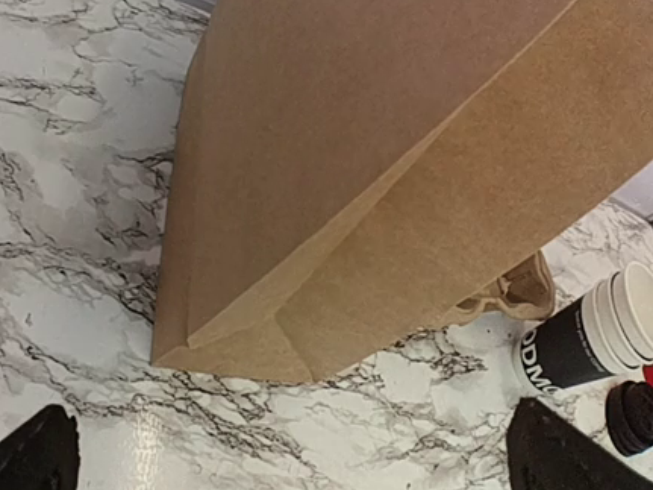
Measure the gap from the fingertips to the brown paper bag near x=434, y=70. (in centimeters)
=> Around 9.5 cm.
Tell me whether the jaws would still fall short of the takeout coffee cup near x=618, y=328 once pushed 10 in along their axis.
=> No.
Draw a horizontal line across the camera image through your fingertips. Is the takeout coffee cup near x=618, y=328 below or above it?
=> Above.
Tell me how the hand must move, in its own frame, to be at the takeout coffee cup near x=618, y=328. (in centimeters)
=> Right 26.3 cm, down 16.7 cm, forward 19.1 cm.
